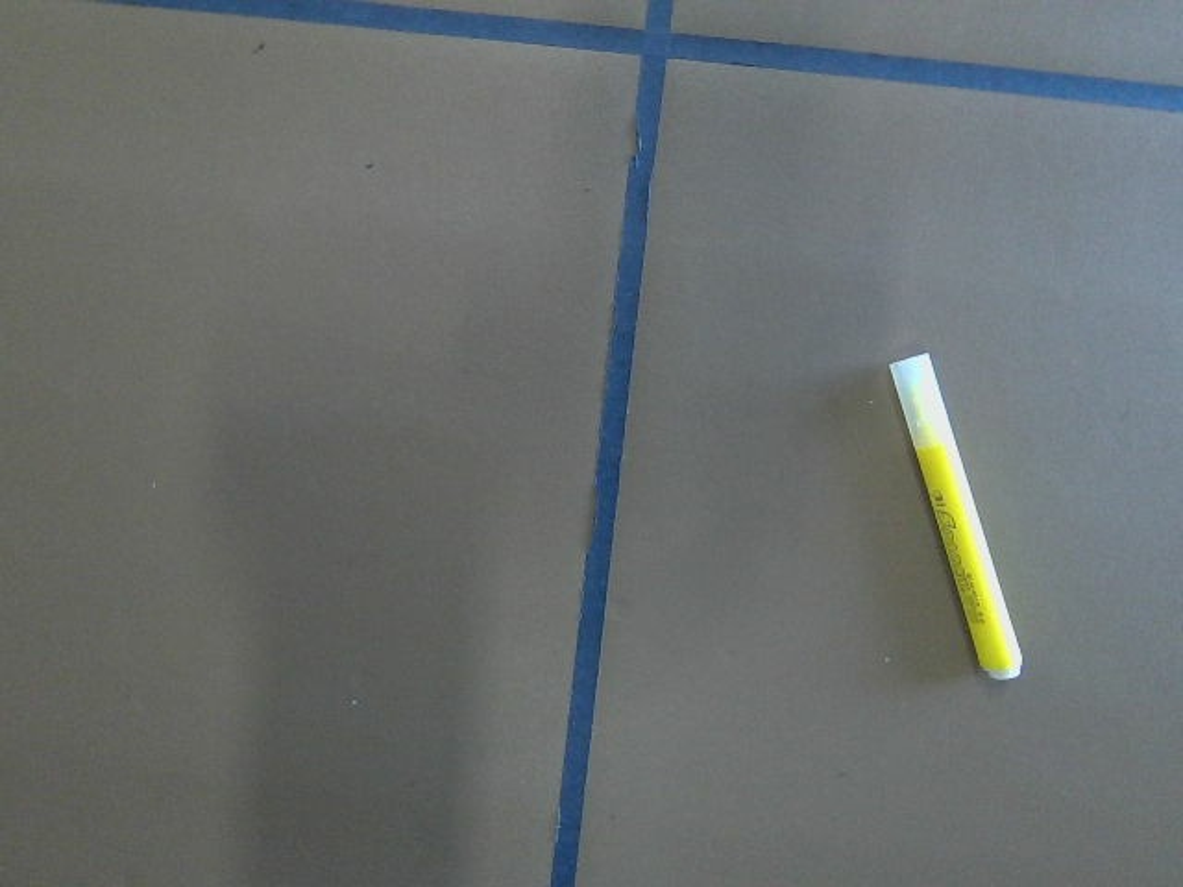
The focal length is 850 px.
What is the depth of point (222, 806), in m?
0.349
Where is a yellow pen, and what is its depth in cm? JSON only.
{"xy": [917, 388], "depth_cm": 33.6}
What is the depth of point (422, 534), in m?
0.346
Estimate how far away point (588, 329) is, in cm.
34.4
